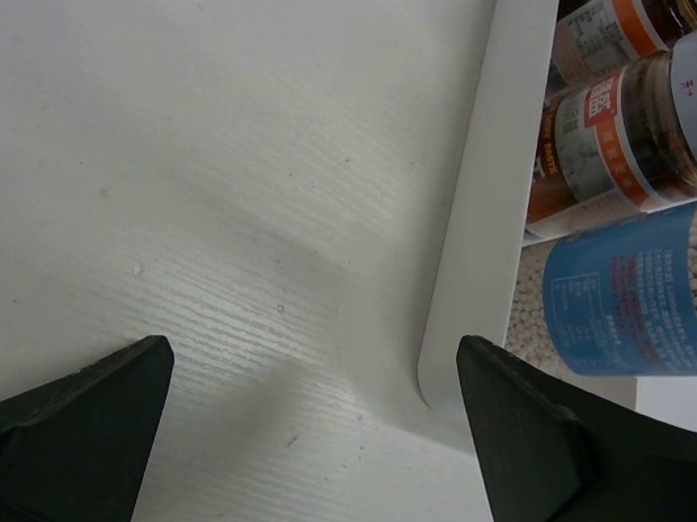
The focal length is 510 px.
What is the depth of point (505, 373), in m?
0.112
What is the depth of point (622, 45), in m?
0.234
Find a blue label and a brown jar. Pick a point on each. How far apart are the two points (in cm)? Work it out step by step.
Blue label: at (616, 284), depth ≈ 17.0 cm
Brown jar: at (621, 16), depth ≈ 22.7 cm
Gap in the image plane ≈ 12.7 cm
Depth gap = 22.7 − 17.0 = 5.7 cm
Straight-line distance = √(gap in the image plane² + depth gap²) = √(12.7² + 5.7²) = 13.9 cm
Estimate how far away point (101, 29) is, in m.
0.160
